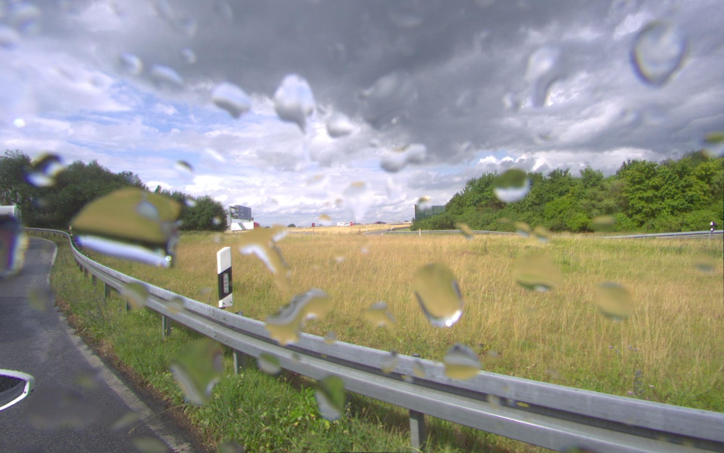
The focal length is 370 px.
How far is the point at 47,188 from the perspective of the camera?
2160 inches

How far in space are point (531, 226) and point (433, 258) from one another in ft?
134

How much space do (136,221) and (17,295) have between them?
5900cm

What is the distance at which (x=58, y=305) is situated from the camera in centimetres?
724

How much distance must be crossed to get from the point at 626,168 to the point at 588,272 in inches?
1821

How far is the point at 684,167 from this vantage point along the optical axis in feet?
139

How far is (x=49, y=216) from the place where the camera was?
52.5 metres

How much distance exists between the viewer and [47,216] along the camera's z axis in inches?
2070

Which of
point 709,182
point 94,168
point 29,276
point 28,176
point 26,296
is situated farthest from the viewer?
point 94,168

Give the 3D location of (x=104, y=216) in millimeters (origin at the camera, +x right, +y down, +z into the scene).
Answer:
(-41791, -2680, 59997)

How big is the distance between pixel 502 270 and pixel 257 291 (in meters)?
11.1

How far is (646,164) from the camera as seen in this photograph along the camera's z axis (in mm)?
44739

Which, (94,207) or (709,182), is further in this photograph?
(94,207)

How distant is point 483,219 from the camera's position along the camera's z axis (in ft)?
197

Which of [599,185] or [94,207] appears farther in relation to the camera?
[94,207]

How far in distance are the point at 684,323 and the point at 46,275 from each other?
1657 centimetres

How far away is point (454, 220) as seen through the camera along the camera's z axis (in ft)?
253

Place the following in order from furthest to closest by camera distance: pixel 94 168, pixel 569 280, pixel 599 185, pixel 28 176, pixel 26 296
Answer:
pixel 94 168, pixel 28 176, pixel 599 185, pixel 569 280, pixel 26 296

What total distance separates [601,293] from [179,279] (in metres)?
12.4

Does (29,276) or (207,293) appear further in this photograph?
(29,276)

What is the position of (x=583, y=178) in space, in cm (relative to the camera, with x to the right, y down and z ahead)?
(3088, -737, 5165)

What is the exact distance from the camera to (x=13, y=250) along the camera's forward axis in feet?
37.7

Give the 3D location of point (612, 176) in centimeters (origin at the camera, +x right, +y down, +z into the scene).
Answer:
(3526, -770, 5216)
